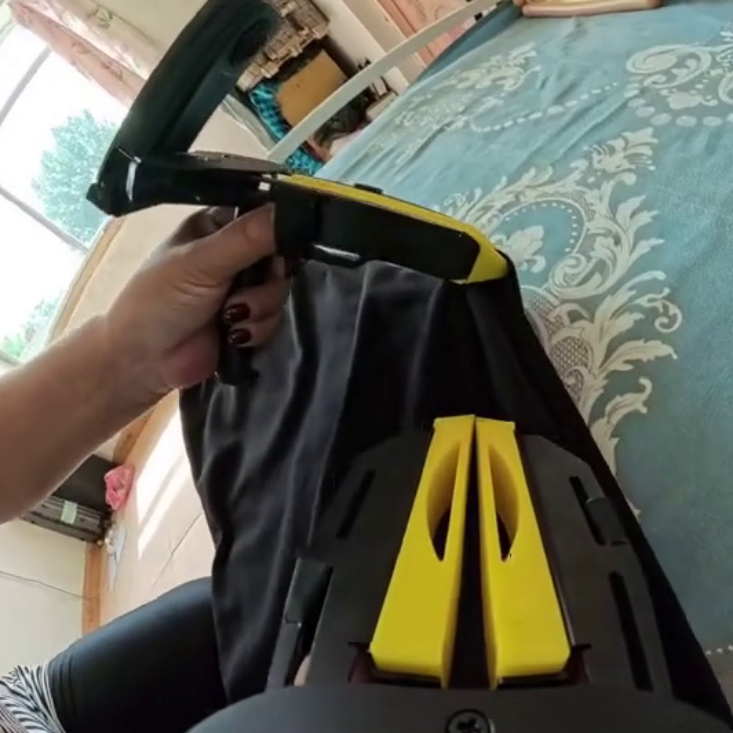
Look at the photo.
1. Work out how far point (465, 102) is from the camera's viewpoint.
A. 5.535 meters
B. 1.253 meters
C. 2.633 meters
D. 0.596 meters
D
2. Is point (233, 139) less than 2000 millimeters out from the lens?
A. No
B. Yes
A
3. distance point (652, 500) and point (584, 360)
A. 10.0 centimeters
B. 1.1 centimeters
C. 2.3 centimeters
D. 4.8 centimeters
A
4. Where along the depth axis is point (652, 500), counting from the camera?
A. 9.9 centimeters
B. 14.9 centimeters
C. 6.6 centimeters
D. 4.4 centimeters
B
